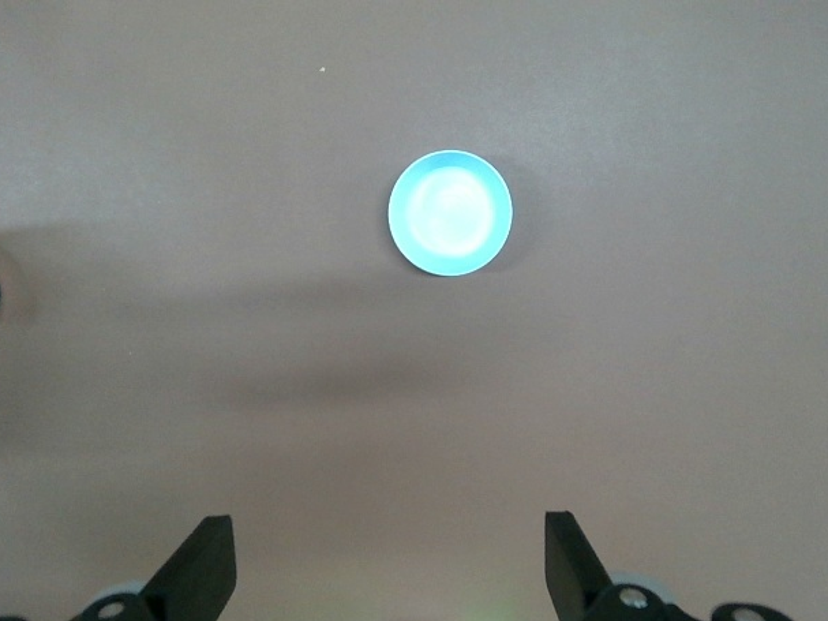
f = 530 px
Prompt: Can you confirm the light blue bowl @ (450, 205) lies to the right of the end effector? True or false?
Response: true

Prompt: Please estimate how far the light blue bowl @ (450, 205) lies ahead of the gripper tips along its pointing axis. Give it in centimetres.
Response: 39.8 centimetres

